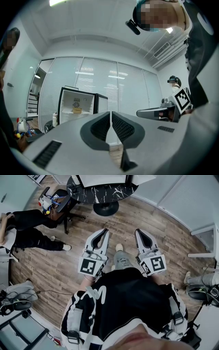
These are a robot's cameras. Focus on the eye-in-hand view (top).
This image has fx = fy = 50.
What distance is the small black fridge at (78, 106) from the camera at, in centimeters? 66.7 centimeters
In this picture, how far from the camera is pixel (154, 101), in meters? 1.592 meters
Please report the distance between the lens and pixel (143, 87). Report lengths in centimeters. 159.9 centimeters
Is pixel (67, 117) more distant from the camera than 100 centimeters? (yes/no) no
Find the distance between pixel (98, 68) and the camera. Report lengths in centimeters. 137.7 centimeters
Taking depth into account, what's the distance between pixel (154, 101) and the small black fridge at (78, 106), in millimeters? 2374 millimeters
